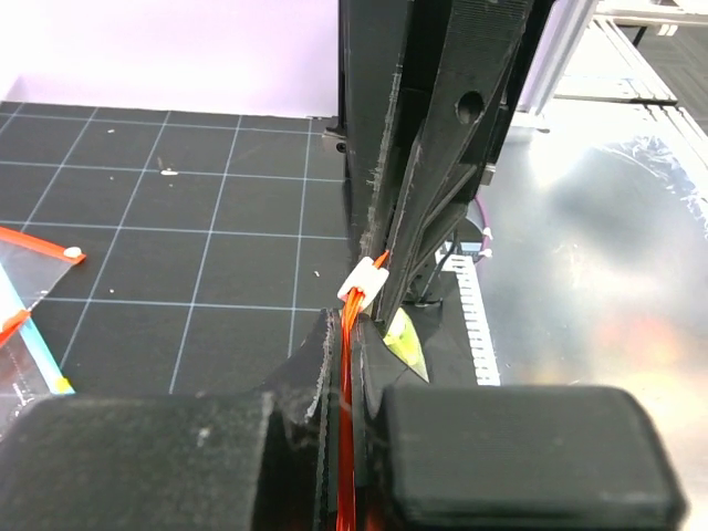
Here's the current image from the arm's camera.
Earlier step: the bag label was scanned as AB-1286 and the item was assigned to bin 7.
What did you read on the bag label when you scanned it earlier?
It read AB-1286.
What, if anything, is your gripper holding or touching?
It seems to be holding an orange, strap-like item with a small white piece at its far end, between its dark fingers.
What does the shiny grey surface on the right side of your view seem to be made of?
It seems to be made of metal.
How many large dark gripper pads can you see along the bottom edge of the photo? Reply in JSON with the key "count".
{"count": 2}
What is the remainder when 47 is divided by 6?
The remainder is 5.
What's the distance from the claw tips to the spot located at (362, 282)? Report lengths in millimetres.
18
